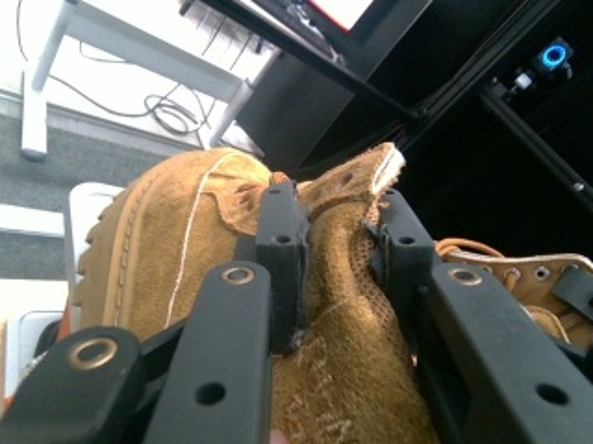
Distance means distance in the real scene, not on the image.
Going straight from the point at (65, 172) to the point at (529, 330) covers 1.50 m.
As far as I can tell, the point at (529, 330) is 0.06 m from the camera.
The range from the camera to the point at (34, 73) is 1.40 m.
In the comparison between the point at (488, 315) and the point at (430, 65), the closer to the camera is the point at (488, 315).
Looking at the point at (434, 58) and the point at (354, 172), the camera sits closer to the point at (354, 172).
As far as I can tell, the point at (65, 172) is 1.32 m from the camera.
